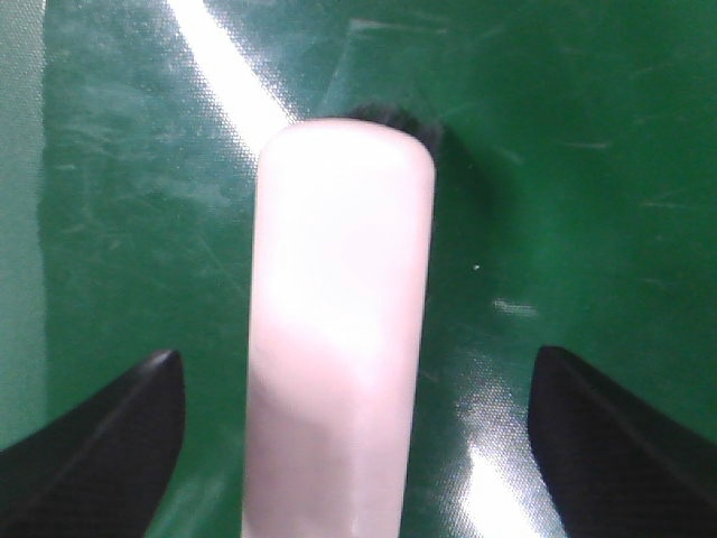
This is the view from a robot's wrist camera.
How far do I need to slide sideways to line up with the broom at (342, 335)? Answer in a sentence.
The left/right displacement of the broom at (342, 335) relative to the tool tip is 0.3 centimetres to the left.
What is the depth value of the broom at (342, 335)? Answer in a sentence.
The broom at (342, 335) appears at a camera distance of 11.8 centimetres.
